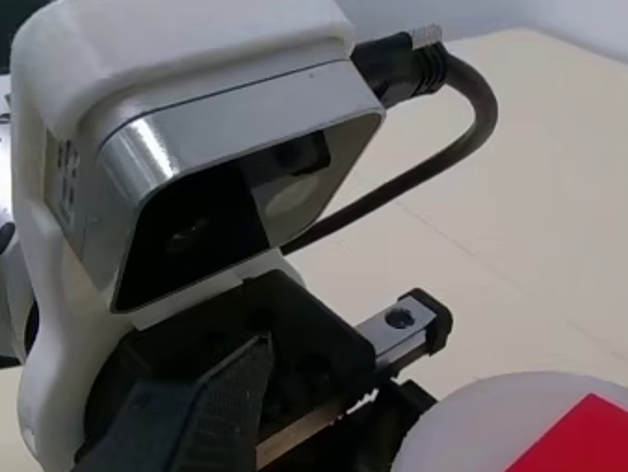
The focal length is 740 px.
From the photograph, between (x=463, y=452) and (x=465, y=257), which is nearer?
(x=463, y=452)

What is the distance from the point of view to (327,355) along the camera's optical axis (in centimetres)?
13.8

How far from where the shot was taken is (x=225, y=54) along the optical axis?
0.101 metres

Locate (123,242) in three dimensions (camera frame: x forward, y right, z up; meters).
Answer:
(0.102, -0.025, -0.001)

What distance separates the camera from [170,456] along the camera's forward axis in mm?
68

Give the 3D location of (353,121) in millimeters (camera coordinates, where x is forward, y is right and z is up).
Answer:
(108, 6, 16)

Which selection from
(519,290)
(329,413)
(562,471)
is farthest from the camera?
(519,290)

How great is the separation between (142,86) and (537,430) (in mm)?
67

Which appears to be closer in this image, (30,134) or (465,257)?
(30,134)

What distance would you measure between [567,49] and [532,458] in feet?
2.455

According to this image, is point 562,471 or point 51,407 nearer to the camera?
point 562,471

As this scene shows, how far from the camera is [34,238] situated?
12.4 cm

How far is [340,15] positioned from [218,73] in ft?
0.070

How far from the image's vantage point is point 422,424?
97 mm

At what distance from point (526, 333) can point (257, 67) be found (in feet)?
0.980

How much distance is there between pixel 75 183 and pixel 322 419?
0.199 ft

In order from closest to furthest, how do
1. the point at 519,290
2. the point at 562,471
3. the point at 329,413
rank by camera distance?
the point at 562,471
the point at 329,413
the point at 519,290

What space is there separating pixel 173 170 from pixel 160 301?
0.046 metres

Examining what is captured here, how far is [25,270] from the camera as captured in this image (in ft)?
0.503

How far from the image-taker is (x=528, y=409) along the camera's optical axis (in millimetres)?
94

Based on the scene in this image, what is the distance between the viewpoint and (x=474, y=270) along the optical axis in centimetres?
42.1

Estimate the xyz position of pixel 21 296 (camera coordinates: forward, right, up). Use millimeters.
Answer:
(162, -61, -13)

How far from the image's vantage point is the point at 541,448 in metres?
0.088
